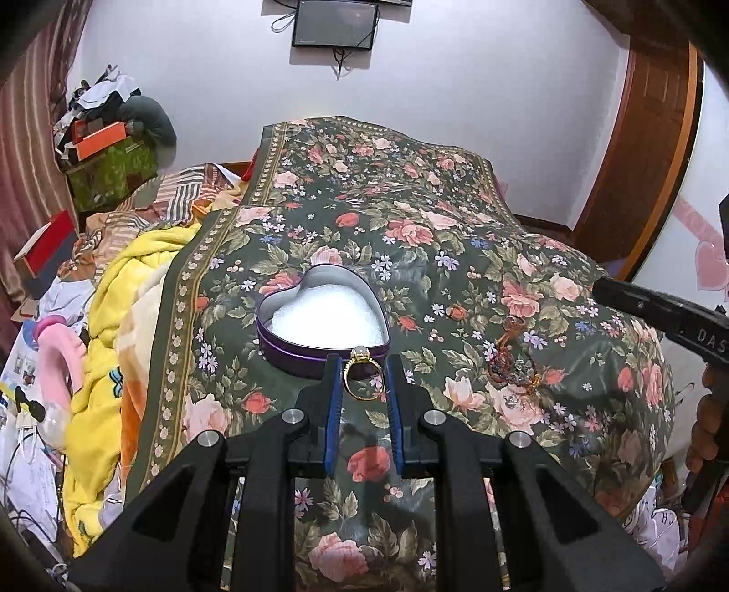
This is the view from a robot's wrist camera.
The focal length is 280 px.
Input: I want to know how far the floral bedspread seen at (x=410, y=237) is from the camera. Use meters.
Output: 0.320 m
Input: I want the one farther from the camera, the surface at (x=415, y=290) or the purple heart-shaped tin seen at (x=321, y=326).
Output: The surface at (x=415, y=290)
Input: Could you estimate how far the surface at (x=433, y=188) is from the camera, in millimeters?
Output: 687 mm
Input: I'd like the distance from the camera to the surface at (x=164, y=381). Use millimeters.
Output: 203 mm
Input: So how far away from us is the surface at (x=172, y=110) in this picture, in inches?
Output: 40.8 in
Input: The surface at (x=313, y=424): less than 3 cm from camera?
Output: No
